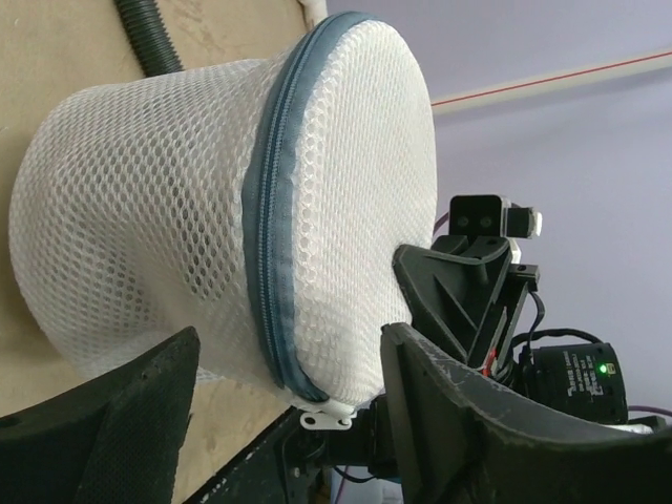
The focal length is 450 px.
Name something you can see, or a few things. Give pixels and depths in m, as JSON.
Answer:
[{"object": "blue-grey zipper", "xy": [273, 210], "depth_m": 0.130}]

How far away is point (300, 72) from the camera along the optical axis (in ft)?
0.448

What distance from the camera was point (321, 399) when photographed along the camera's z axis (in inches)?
6.21

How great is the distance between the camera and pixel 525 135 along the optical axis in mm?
716

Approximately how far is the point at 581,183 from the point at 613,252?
0.114 m

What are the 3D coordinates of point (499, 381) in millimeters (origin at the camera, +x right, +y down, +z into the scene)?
(110, 87, 305)

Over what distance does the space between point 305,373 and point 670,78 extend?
762mm

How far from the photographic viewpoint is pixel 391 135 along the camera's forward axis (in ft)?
0.633

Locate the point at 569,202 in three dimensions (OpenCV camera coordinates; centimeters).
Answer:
(35.7, -7.6, 70.1)

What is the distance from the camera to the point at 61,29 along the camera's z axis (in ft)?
0.813

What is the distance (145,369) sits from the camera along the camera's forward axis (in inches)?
3.96

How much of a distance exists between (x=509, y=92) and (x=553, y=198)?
19.4cm

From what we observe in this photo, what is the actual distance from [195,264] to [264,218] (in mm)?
29

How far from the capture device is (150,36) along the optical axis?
296mm

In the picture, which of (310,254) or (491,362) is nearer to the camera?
(310,254)

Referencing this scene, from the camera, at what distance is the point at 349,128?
15.7 centimetres

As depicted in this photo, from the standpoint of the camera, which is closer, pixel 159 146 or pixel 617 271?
pixel 159 146
